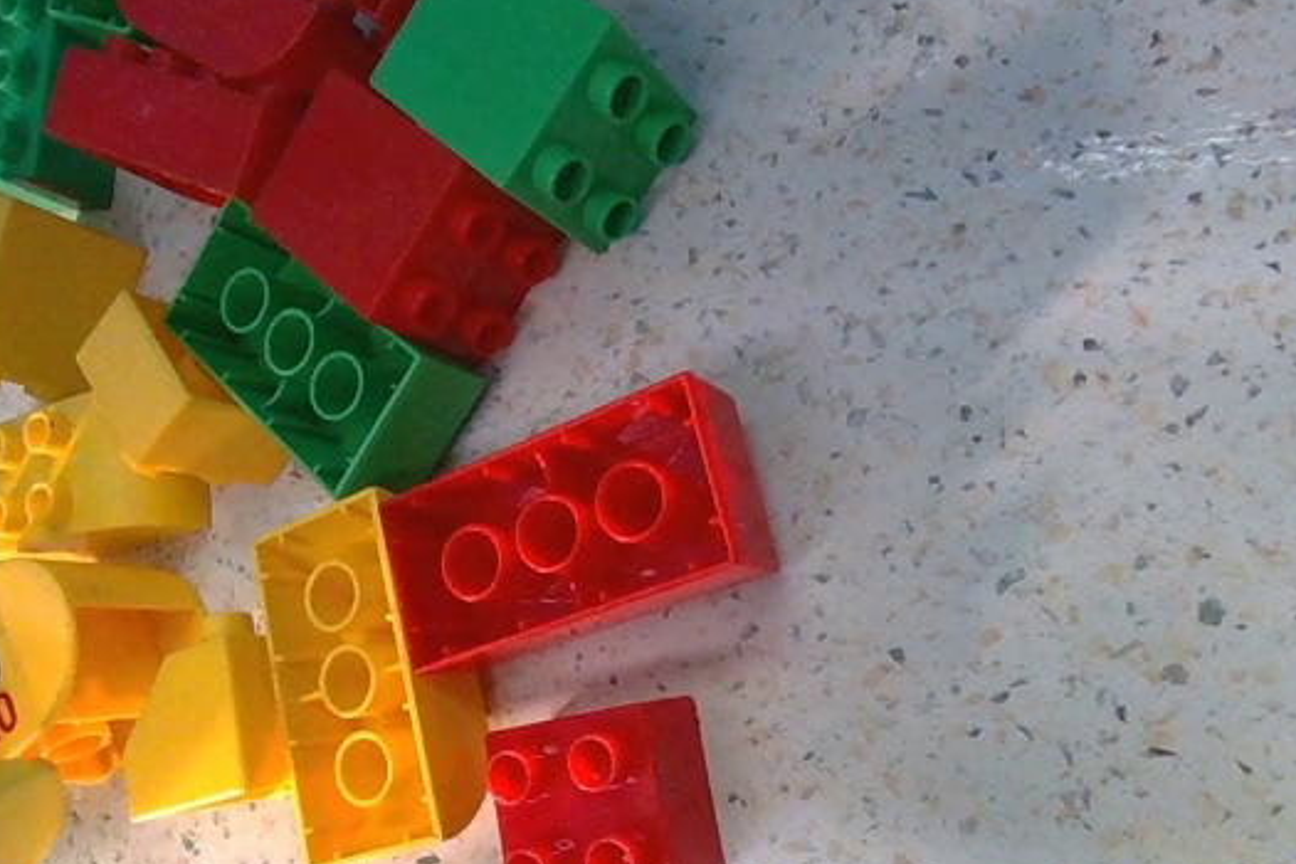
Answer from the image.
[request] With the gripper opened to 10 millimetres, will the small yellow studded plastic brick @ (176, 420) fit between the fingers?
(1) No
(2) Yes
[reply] 1
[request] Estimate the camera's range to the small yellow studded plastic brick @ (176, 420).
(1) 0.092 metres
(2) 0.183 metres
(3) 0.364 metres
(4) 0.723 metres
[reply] 2
